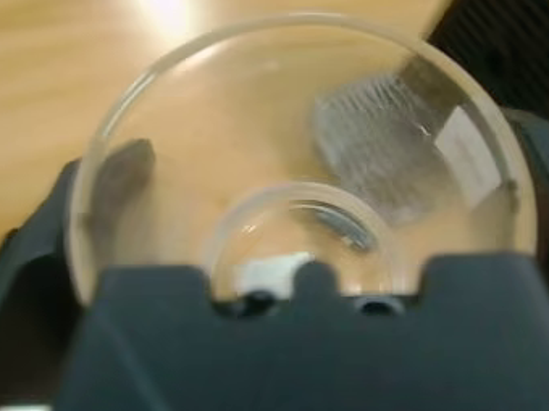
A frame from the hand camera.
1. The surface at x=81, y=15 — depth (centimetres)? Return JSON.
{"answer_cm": 28}
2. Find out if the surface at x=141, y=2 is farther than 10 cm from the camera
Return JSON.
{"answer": true}
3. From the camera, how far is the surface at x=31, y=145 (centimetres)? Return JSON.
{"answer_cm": 23}
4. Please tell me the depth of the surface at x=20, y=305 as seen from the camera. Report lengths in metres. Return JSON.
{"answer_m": 0.08}
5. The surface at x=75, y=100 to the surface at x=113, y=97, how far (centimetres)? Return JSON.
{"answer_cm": 2}
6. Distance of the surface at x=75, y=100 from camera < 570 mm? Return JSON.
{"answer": true}
